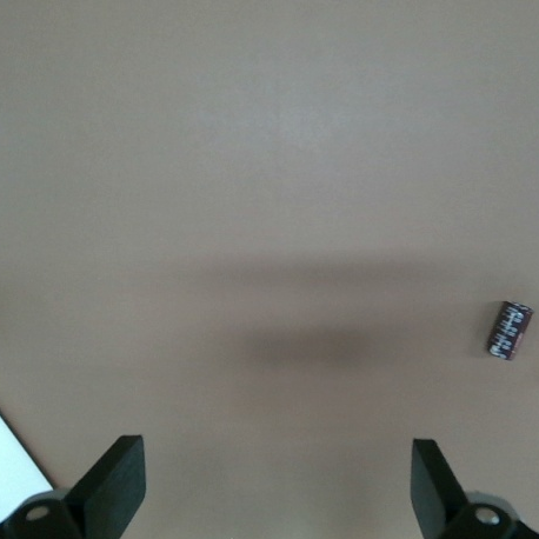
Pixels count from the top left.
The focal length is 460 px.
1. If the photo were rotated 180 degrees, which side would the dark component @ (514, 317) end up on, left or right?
left
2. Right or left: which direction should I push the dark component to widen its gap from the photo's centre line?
right
